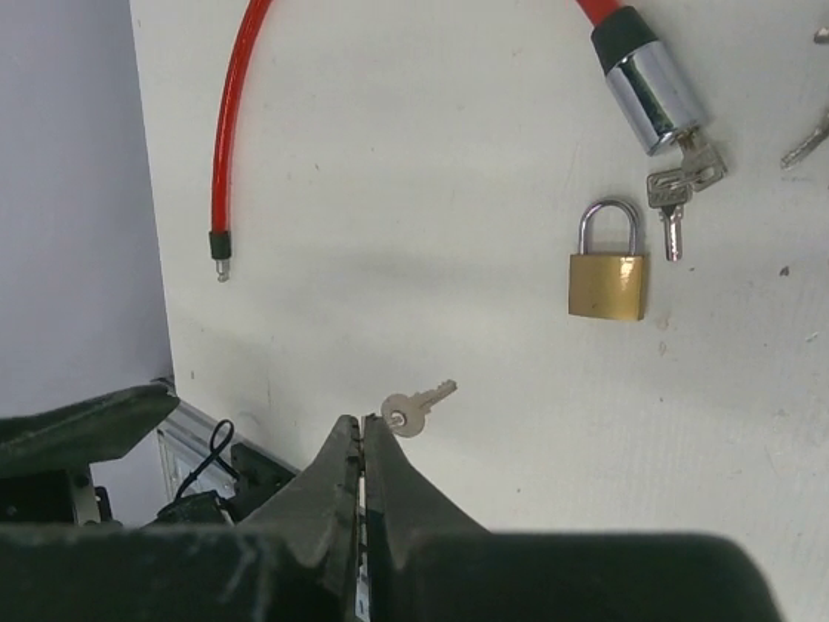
Operator: Give me a length estimate for the small brass padlock @ [609, 282].
Robot: 5.8 cm.
Operator: How far is the thin key @ [668, 188] from where the picture was taken?
Robot: 25.4 cm.
Operator: Quick check: the small brass padlock @ [609, 282] wider than 5 cm?
Robot: Nope.
Operator: Camera distance of the small brass padlock @ [609, 282]?
Robot: 27.7 cm.
